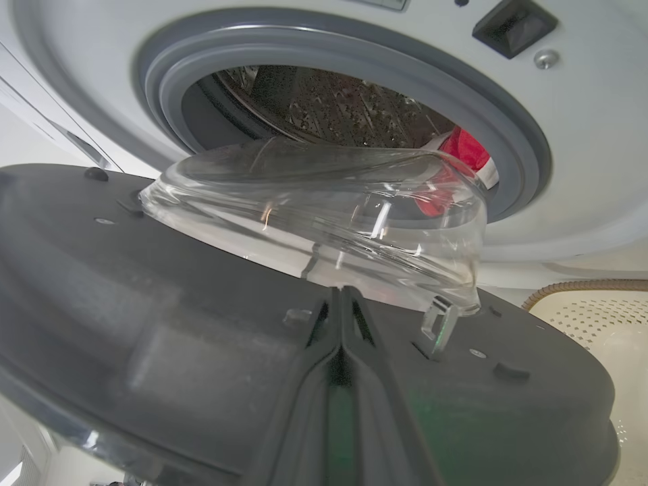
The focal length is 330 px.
depth reading for the point at x=63, y=24	19.7 centimeters
distance camera to the point at x=517, y=227	35.6 centimeters
the point at x=242, y=90 or the point at x=212, y=25 in front	the point at x=212, y=25
the point at x=617, y=20 z distance from camera	10.5 centimeters
Euclidean the point at x=565, y=172–the point at x=212, y=25	24.8 centimeters
